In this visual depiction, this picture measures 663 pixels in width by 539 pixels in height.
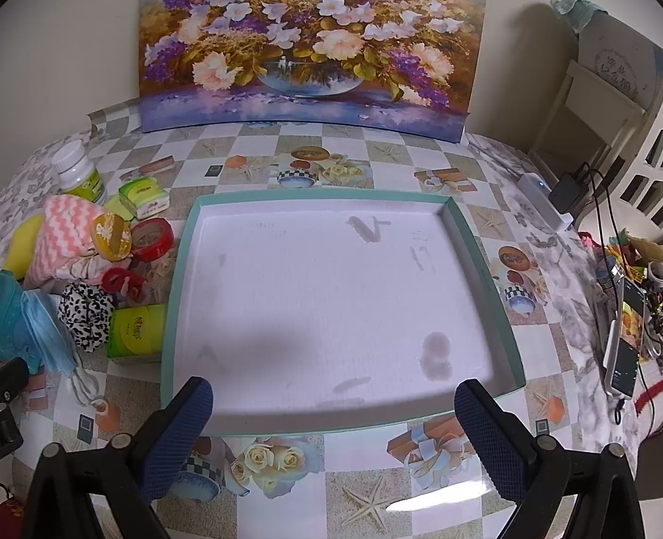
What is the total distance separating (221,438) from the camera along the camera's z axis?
0.18 meters

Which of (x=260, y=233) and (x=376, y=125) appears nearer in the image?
(x=260, y=233)

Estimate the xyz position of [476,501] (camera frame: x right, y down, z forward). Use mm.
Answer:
(122, 189, 162)

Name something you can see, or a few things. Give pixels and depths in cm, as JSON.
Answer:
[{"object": "tray", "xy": [509, 342], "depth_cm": 22.7}]

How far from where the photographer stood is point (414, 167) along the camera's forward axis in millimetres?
396

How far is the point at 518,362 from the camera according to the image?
0.21m

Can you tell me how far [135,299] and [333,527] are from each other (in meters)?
0.25

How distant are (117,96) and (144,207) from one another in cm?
44.8

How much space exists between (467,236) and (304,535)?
1.061 feet

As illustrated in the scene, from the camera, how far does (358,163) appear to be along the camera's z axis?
38.6cm

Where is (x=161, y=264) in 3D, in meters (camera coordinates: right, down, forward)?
(-0.175, -0.008, 0.264)

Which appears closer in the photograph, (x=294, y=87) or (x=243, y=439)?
(x=243, y=439)

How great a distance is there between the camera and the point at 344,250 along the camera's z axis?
292 millimetres

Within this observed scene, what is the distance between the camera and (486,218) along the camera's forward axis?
1.175 ft

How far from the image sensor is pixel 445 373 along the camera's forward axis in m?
0.23

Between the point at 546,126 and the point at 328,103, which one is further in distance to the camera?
the point at 546,126

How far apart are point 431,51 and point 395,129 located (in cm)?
16.4

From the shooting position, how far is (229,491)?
158mm
